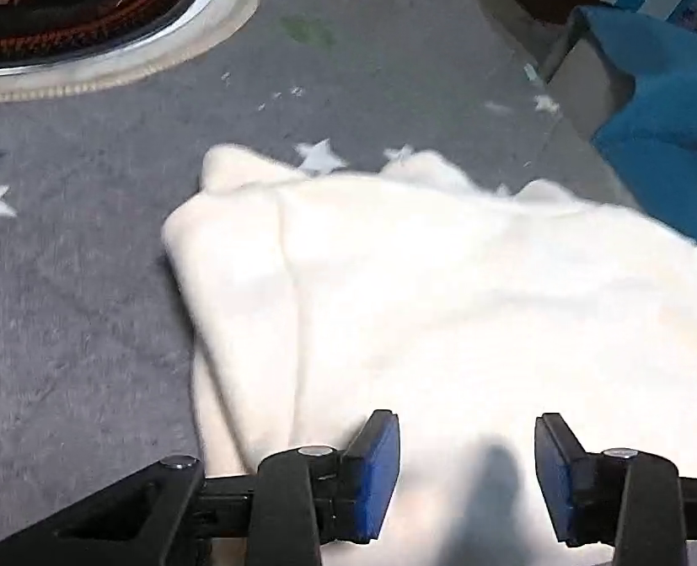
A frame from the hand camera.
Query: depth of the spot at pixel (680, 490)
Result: 8.2 centimeters.
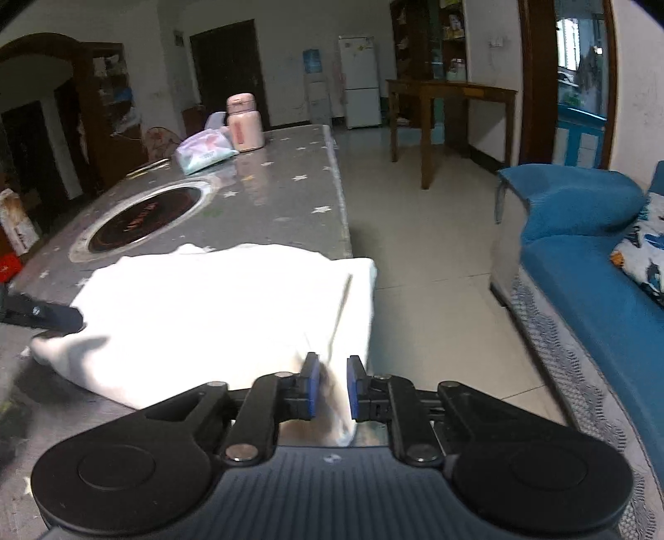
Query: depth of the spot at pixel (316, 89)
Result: 388.6 centimeters.
